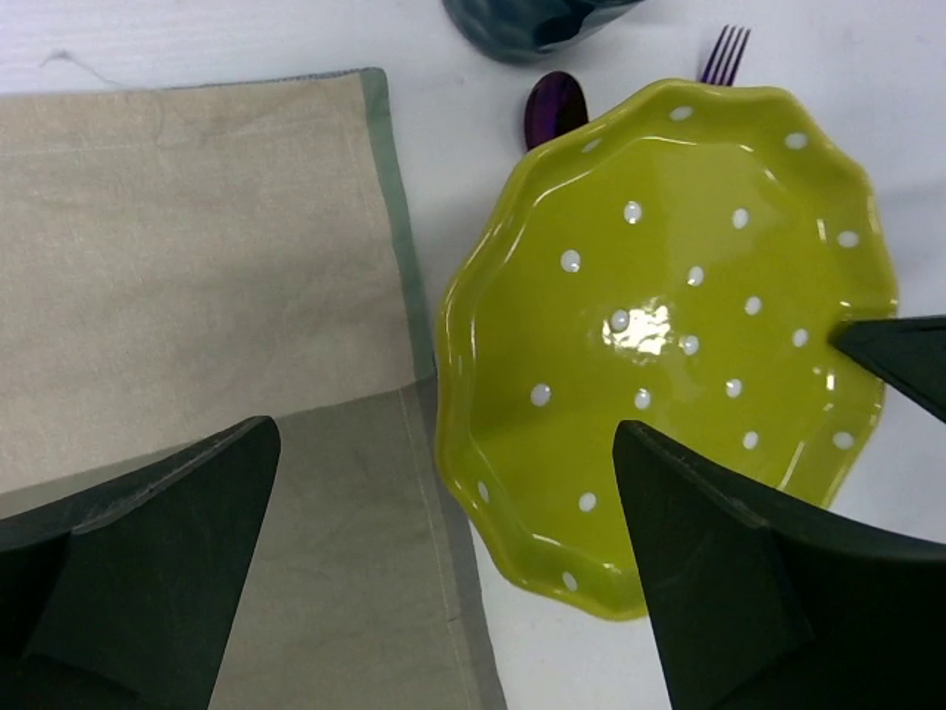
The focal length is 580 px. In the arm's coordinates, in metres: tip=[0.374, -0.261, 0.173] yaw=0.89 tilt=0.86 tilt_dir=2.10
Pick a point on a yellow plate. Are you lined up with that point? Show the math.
Yellow plate: at (665, 269)
Where the gripper would land if it went straight down: (347, 374)
Offset right in the picture: about 0.094 m
Offset up in the picture: about 0.046 m
Picture right, in the arm's axes = (cos(yaw), sin(yaw)) = (cos(0.89), sin(0.89)) = (0.629, 0.777)
Picture up, in the arm's axes = (-sin(yaw), cos(yaw)) = (-0.777, 0.629)
Move = offset right * picture right + offset up * picture up = 0.094 * (0.629, 0.777) + 0.046 * (-0.777, 0.629) = (0.023, 0.102) m
Target = tip + move = (0.374, -0.261) + (0.023, 0.102) = (0.397, -0.159) m
Length of the move = sqrt(0.023^2 + 0.102^2) = 0.105 m
Lined up (within 0.02 m)? 0.105 >= 0.02, so no
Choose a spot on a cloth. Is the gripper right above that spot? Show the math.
Cloth: at (209, 266)
Where the gripper would land if it went straight down: (347, 374)
Offset right in the picture: about -0.060 m
Offset up in the picture: about 0.050 m
Picture right, in the arm's axes = (cos(yaw), sin(yaw)) = (cos(0.89), sin(0.89)) = (0.629, 0.777)
Picture up, in the arm's axes = (-sin(yaw), cos(yaw)) = (-0.777, 0.629)
Move = offset right * picture right + offset up * picture up = -0.060 * (0.629, 0.777) + 0.050 * (-0.777, 0.629) = (-0.077, -0.015) m
Target = tip + move = (0.374, -0.261) + (-0.077, -0.015) = (0.297, -0.276) m
Length of the move = sqrt((-0.077)^2 + (-0.015)^2) = 0.078 m
Lined up (within 0.02 m)? 0.078 >= 0.02, so no
